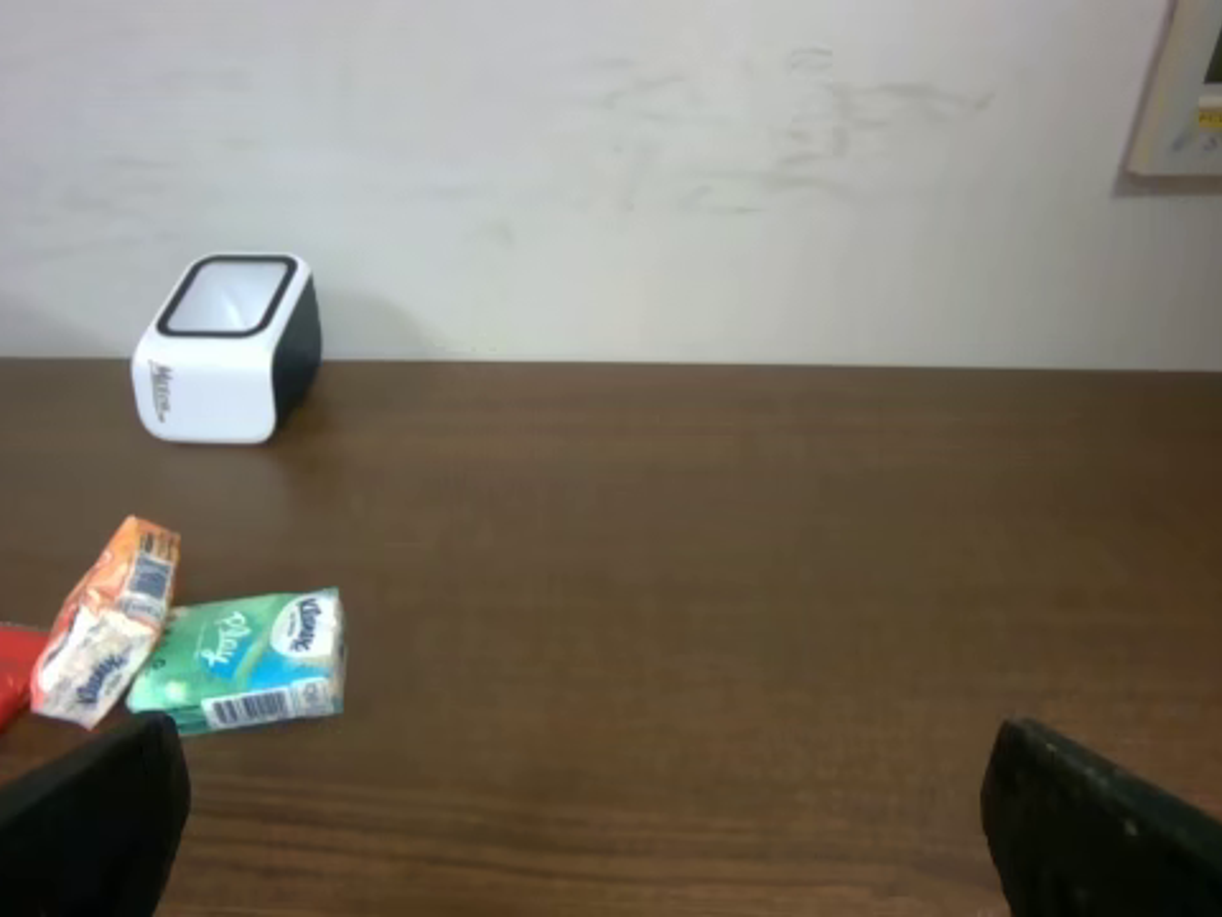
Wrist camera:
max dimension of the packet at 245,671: 7.5 cm
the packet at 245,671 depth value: 31.1 cm
